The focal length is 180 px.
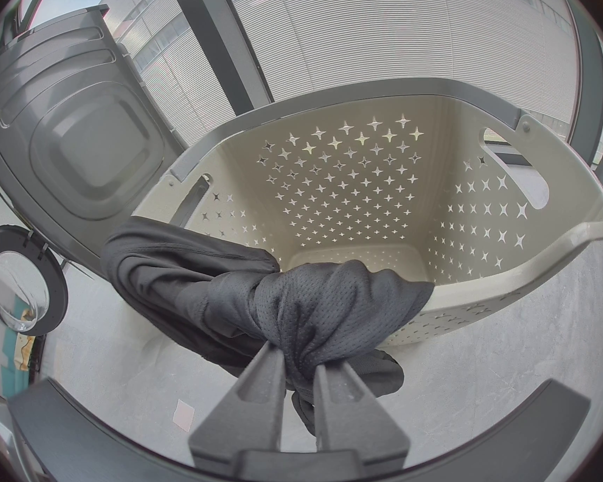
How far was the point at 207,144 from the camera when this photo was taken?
22.1cm

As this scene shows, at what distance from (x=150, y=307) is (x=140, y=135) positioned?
41.9cm

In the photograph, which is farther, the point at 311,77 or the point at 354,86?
the point at 311,77

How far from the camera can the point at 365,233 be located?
0.372 metres

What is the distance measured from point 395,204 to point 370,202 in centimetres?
4.6

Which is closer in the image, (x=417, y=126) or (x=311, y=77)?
(x=417, y=126)

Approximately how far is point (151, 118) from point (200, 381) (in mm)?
652

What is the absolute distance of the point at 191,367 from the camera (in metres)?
0.361

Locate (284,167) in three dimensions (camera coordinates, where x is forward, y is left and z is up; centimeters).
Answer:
(28.0, 2.7, 11.9)

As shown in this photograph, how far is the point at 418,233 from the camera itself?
1.096ft

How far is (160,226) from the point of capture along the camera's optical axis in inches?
5.42

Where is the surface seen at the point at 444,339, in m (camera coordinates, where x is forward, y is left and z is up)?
(0.253, -0.257, -0.178)

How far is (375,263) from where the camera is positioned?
0.381 meters

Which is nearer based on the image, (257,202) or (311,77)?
(257,202)

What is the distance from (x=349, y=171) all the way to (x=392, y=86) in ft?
0.449

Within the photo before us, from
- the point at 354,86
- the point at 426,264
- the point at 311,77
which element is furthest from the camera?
the point at 311,77

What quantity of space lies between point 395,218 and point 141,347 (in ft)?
2.760

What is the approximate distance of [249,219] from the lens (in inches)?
12.34

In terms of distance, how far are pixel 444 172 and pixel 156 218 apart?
0.378m

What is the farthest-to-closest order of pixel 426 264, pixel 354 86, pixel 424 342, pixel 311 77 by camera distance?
pixel 311 77
pixel 426 264
pixel 424 342
pixel 354 86

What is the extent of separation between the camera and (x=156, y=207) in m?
0.161

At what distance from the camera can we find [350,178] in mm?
280

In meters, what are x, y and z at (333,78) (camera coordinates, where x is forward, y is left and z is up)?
(0.424, -0.099, 0.484)
